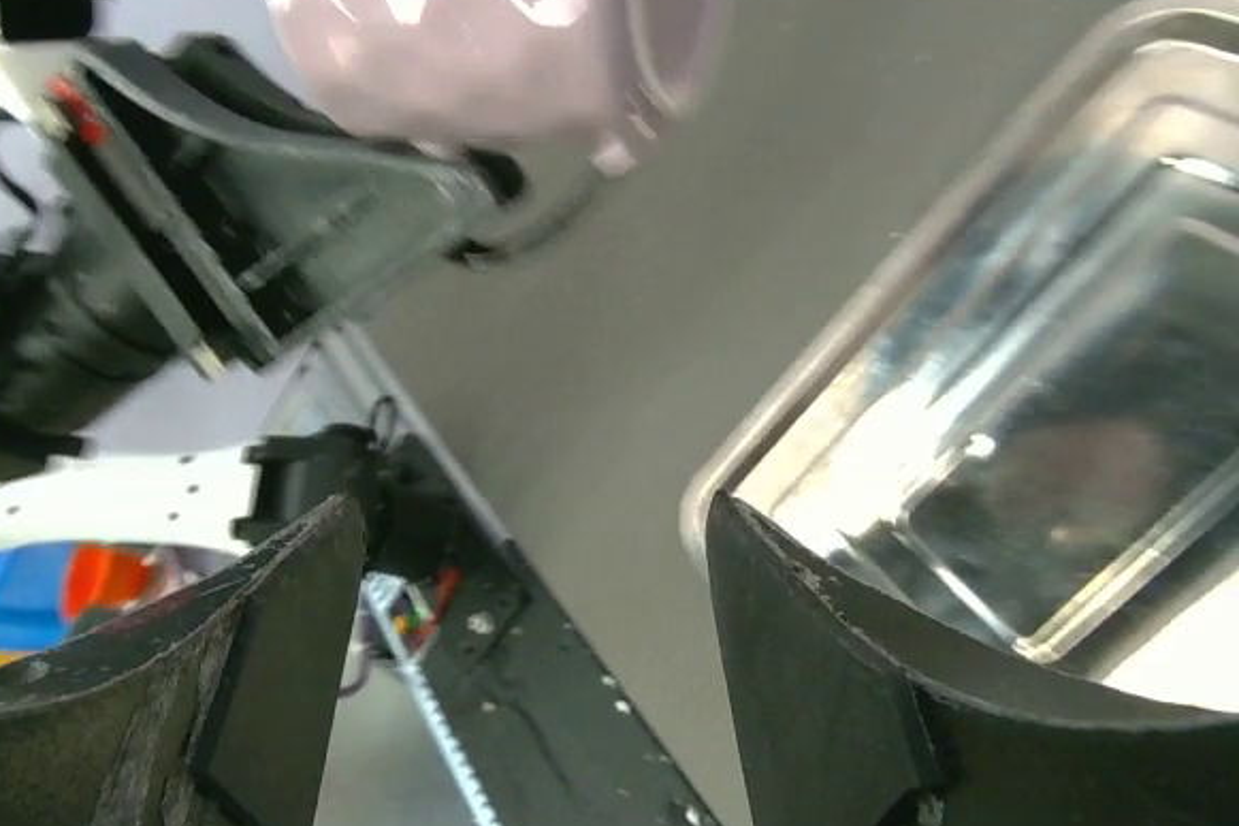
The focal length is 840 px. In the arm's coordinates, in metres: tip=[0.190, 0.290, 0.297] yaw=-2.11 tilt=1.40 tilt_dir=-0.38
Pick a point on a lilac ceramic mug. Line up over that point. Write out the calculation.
Lilac ceramic mug: at (497, 16)
Spot straight below the gripper: (1000, 687)
Gap right in the picture ≈ 0.006 m (measured parallel to the ground, though from here the point appears left of the landing spot)
Gap up in the picture ≈ 0.105 m
Picture right, in the arm's axes = (cos(yaw), sin(yaw)) = (cos(-2.11), sin(-2.11)) = (-0.513, -0.858)
Picture up, in the arm's axes = (-sin(yaw), cos(yaw)) = (0.858, -0.513)
Move = gap right · picture right + gap up · picture up = 0.006 · (-0.513, -0.858) + 0.105 · (0.858, -0.513) = (0.087, -0.059) m
Goal = tip + move = (0.190, 0.290) + (0.087, -0.059) = (0.277, 0.231) m
Length of the move = √(0.087² + (-0.059)²) = 0.105 m
Lined up already (within 0.02 m)? 0.105 ≥ 0.02, so no
